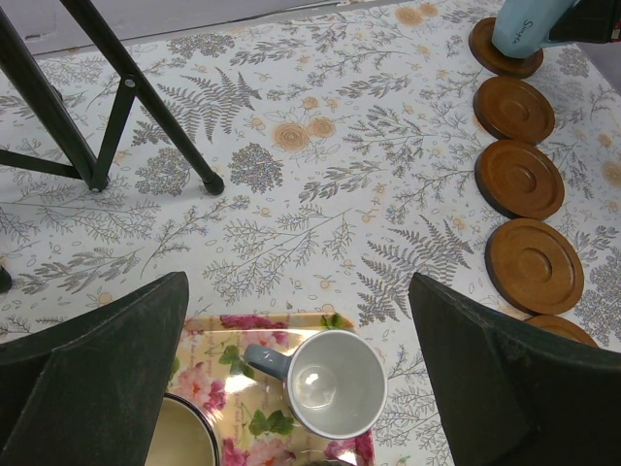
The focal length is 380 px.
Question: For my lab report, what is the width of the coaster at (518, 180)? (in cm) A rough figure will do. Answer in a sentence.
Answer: The width across the coaster at (518, 180) works out to 11 cm.

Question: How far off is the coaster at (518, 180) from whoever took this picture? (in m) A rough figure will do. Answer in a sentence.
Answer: Relative to the camera, the coaster at (518, 180) sits at a depth of 0.45 m.

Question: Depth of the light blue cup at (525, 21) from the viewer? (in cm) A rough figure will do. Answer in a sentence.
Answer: In camera coordinates, the light blue cup at (525, 21) has a depth of 48 cm.

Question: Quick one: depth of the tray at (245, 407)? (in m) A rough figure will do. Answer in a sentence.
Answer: From the lens, the tray at (245, 407) is about 0.31 m away.

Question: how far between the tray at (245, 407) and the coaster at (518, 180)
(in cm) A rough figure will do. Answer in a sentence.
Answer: Taking depth into account, the tray at (245, 407) and the coaster at (518, 180) are 40 cm apart.

